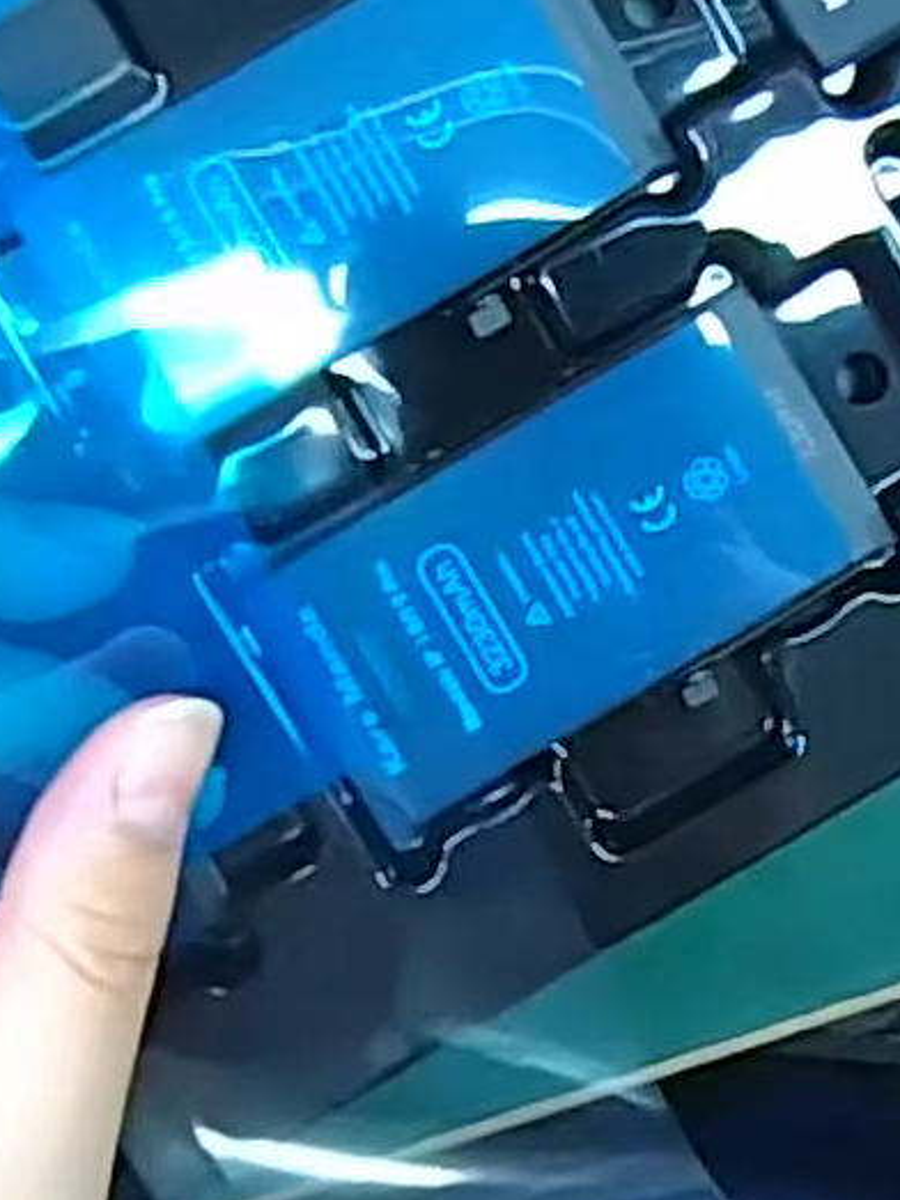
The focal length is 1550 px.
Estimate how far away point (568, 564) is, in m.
0.22
